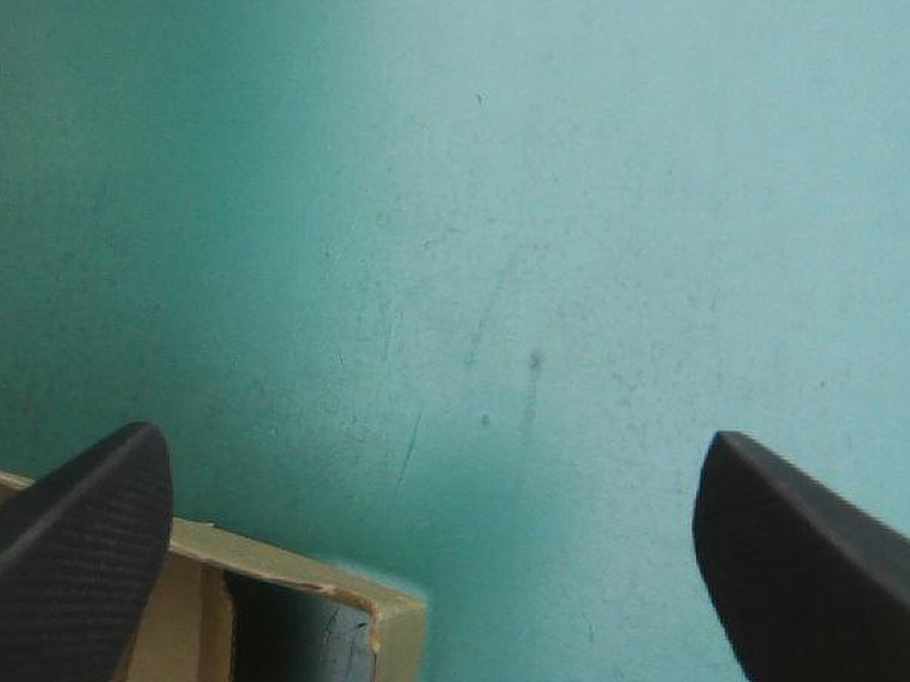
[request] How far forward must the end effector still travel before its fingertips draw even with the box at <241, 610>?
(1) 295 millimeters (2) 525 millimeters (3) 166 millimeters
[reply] (3)
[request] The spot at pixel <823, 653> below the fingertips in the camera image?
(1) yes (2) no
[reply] (1)
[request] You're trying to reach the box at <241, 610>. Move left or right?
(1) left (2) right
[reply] (1)
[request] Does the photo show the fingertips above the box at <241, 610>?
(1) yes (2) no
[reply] (1)
